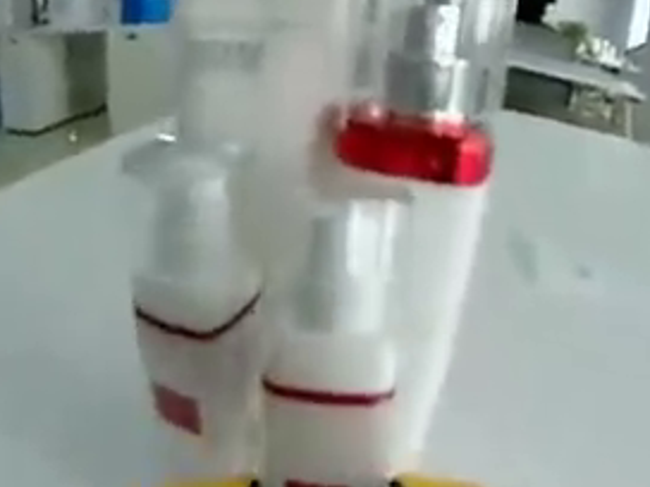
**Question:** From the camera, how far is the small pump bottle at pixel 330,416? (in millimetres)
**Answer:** 91

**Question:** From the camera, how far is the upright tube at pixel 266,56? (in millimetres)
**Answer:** 117

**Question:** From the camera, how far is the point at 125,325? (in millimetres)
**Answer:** 237

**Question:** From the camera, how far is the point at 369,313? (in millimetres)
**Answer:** 90

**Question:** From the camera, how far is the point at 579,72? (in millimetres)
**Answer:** 2197

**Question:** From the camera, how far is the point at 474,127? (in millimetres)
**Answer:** 110

